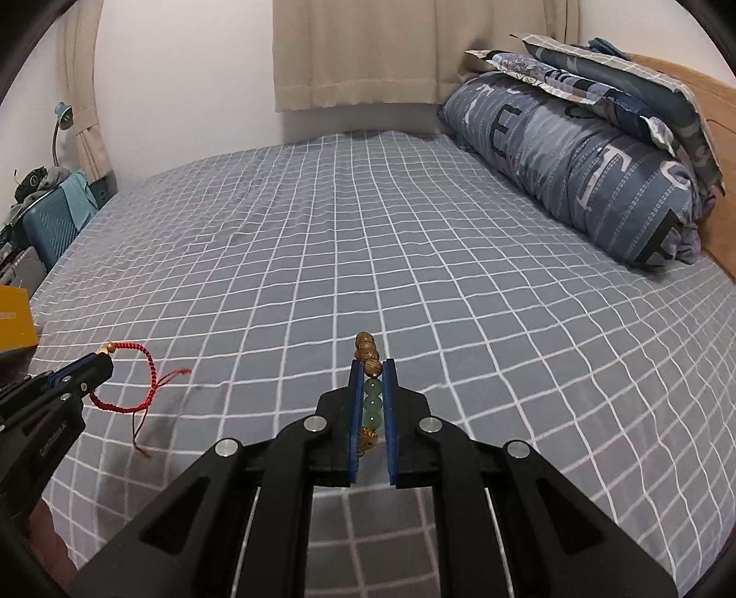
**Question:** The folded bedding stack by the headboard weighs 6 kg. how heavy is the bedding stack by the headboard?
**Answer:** 6 kg

**Question:** Of the two, the point at x=618, y=290 and the point at x=238, y=120, which is closest to the camera? Use a full sentence.
**Answer:** Between the point at x=618, y=290 and the point at x=238, y=120, the one that comes first in depth is the point at x=618, y=290.

**Question:** The blue patterned pillow near x=574, y=161 is how far from the camera? Use a full sentence.
**Answer:** The range from the camera to the blue patterned pillow near x=574, y=161 is 39.5 centimeters.

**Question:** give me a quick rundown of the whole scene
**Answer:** A black gripper with blue-edged fingertips is working over a bed with a grey sheet patterned in white grid lines. A second gripper comes in from the left with a red cord loop at its tip. Blue patterned bedding is stacked by a wooden headboard on the right, and beige curtains hang at the back.

**Question:** What's the additional depth of the point at x=478, y=196 compared with the point at x=290, y=420? Use a full sentence.
**Answer:** The extra depth of the point at x=478, y=196 over the point at x=290, y=420 is 38.8 centimeters.

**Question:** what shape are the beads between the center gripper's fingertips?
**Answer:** Round, like small balls

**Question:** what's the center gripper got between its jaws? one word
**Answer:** Bracelet

